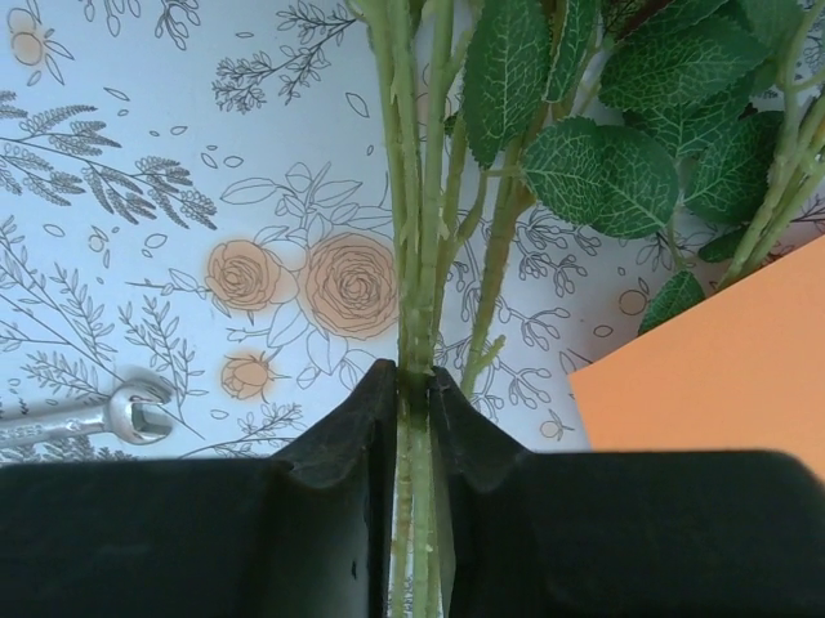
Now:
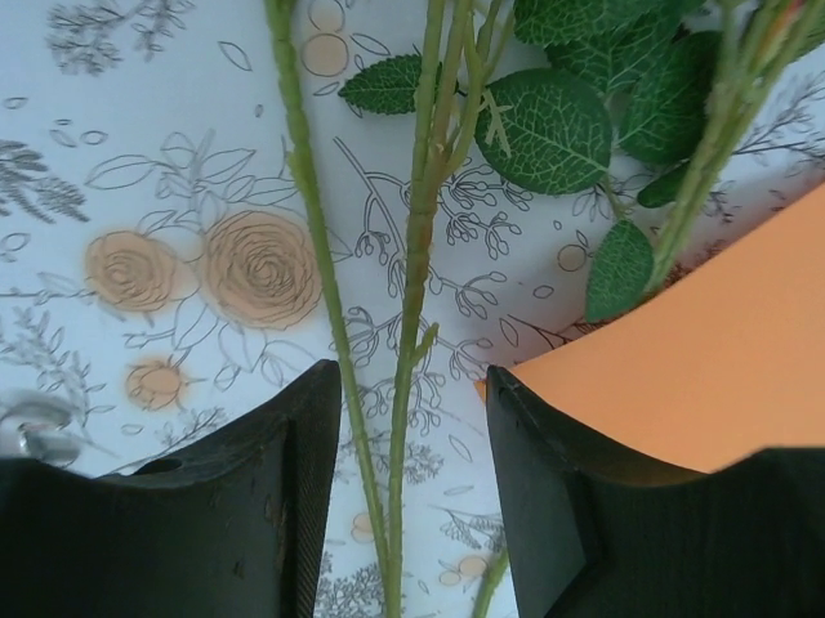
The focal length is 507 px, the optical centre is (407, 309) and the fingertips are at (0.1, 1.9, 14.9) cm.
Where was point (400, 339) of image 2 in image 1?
[466, 360]
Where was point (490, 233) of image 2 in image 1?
[558, 273]
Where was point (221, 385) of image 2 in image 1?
[301, 384]
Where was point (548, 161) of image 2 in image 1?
[612, 207]
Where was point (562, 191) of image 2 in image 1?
[619, 235]
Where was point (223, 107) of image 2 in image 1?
[341, 145]
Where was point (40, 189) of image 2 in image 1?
[183, 200]
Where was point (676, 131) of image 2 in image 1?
[739, 196]
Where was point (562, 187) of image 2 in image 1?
[620, 232]
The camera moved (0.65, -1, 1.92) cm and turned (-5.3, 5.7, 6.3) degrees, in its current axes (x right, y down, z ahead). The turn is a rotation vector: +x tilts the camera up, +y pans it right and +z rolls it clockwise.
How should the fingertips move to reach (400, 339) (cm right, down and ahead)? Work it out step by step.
In image 1: (466, 360)
Lens distortion: small
Corrected for the turn = (466, 360) rotated by (5.3, -5.7, -6.3) degrees = (418, 309)
Disparity in y = 309 − 339 = -30 px
Pixels from centre = 309 − 309 = 0 px
Depth = (focal length × move down − pixels from centre × move ahead) / disparity = (507 × (-1) − 0 × 1.92) / (-30) = (-507 − 0) / (-30) = -507 / (-30) = 16.9 cm
Right of the camera = (x − centre x) × depth / focal length = (400 − 407) × 16.9 / 507 = -0.2 cm
Down from the camera = (y − centre y) × depth / focal length = (339 − 309) × 16.9 / 507 = 1.0 cm
From the fingertips = (right, down, depth) − fingertips = (-0.2, 1.0, 16.9) − (0.1, 1.9, 14.9) = (-0.3, -0.9, 2.0) cm
Between the fingers? no
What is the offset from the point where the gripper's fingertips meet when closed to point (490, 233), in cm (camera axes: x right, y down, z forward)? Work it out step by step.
In image 1: (558, 273)
Lens distortion: small
Corrected for the turn = (558, 273) rotated by (5.3, -5.7, -6.3) degrees = (499, 213)
Disparity in y = 213 − 233 = -20 px
Pixels from centre = 213 − 309 = -96 px
Depth = (focal length × move down − pixels from centre × move ahead) / disparity = (507 × (-1) − (-96) × 1.92) / (-20) = (-507 − (-184.32)) / (-20) = -322.68 / (-20) = 16.1 cm
Right of the camera = (x − centre x) × depth / focal length = (490 − 407) × 16.1 / 507 = 2.6 cm
Down from the camera = (y − centre y) × depth / focal length = (233 − 309) × 16.1 / 507 = -2.4 cm
From the fingertips = (right, down, depth) − fingertips = (2.6, -2.4, 16.1) − (0.1, 1.9, 14.9) = (2.5, -4.3, 1.2) cm
Between the fingers? no
